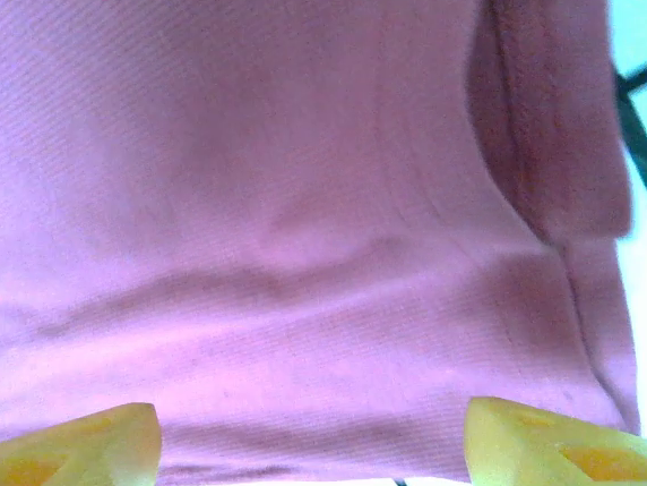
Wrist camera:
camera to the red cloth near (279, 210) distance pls I'd say 11.2 cm.
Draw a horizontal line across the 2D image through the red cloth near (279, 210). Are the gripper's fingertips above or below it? In the 2D image, the gripper's fingertips are below the red cloth near (279, 210).
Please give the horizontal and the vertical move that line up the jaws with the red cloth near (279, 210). Shift it 0.7 cm left and 3.3 cm up.
